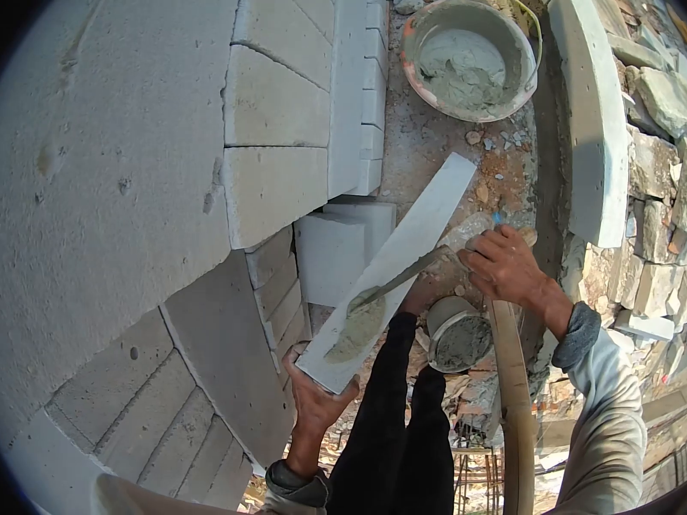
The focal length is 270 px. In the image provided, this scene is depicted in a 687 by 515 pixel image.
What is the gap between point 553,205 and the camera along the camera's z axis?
20.41 inches

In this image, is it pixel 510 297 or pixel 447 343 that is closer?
pixel 510 297

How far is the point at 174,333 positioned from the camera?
10.60 inches

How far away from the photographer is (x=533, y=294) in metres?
0.282

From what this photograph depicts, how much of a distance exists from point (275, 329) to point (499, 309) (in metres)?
0.509

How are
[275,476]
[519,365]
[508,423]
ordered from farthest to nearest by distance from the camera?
1. [519,365]
2. [508,423]
3. [275,476]

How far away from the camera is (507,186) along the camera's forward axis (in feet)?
2.174

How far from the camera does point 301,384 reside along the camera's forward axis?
336mm

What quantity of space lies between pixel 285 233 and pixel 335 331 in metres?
0.294

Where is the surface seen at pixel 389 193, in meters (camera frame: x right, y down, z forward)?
(0.133, -0.189, 0.751)

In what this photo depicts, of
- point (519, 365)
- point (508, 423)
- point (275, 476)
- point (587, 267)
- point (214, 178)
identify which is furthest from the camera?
point (587, 267)

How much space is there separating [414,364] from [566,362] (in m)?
0.806

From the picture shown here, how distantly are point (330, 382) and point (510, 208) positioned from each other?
2.313 feet

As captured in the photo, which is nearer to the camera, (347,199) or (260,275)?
(260,275)

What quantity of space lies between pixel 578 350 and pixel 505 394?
242mm

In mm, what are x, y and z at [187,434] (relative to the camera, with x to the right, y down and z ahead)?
(-220, 237, 253)

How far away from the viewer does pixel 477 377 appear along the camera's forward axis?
917 millimetres

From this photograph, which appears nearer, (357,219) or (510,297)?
(510,297)

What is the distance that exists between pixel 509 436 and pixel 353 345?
0.359 metres

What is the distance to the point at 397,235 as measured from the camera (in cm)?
44.6

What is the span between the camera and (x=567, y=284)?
1.605 feet

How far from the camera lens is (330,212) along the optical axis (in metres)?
0.721

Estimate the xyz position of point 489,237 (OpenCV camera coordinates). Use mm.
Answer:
(193, -28, 312)
